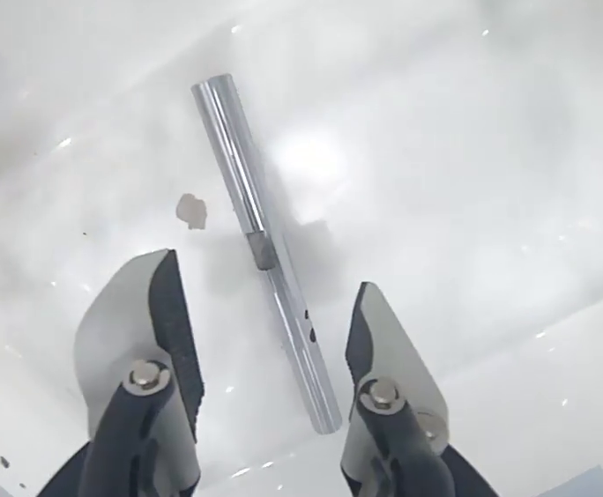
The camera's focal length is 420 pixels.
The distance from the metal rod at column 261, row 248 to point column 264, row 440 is 3.9 in.
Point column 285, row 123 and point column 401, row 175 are 1.9 in apart.
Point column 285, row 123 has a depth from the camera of 6.1 in.
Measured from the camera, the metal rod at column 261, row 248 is 6.4 in away.
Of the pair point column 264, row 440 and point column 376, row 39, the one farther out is point column 264, row 440.
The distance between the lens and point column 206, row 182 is 6.1 in.
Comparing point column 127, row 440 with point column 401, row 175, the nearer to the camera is point column 127, row 440.
